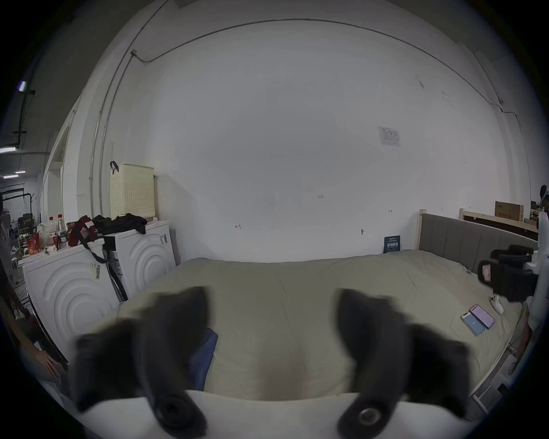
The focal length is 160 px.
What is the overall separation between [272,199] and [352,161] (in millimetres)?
683

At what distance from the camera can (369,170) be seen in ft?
3.559

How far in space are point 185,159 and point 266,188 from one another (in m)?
0.770

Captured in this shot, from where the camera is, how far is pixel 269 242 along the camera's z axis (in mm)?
1214

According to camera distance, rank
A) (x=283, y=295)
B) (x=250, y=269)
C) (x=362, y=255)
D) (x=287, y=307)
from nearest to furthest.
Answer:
(x=287, y=307)
(x=283, y=295)
(x=250, y=269)
(x=362, y=255)

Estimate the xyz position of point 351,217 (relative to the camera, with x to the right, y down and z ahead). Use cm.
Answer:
(57.9, -2.0, 114.2)

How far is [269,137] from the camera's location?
112.1 centimetres

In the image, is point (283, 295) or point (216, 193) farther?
point (216, 193)

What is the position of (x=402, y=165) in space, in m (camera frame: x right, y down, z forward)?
(1.078, -0.464, 1.042)

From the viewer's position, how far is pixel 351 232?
1.155 m

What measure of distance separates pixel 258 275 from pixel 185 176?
1.010 metres

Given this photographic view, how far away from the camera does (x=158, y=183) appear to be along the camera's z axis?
125.1cm

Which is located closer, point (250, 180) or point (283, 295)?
point (283, 295)

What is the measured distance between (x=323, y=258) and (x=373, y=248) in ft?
1.432

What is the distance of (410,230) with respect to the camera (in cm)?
110.2

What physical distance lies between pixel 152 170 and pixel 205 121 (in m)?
0.636

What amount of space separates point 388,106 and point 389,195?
834 mm

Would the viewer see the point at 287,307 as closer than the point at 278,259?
Yes

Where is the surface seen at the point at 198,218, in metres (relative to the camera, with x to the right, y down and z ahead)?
(-0.640, -0.012, 1.252)

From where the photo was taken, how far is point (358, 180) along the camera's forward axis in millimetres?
1104

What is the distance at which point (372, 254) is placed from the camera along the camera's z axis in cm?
111.5

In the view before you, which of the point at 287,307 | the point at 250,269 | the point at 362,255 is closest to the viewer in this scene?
the point at 287,307

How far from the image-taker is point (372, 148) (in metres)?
1.058
